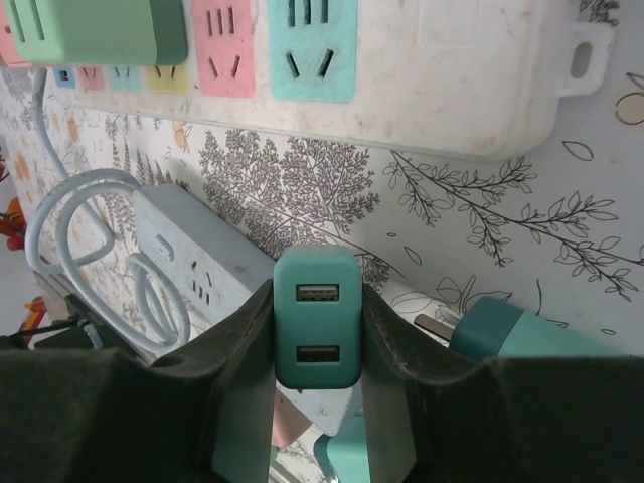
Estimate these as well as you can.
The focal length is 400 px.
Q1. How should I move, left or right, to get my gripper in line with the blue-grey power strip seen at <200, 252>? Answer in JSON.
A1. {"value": "left"}

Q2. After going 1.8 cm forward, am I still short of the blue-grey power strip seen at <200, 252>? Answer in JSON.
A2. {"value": true}

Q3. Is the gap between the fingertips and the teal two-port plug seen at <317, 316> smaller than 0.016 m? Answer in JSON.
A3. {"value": false}

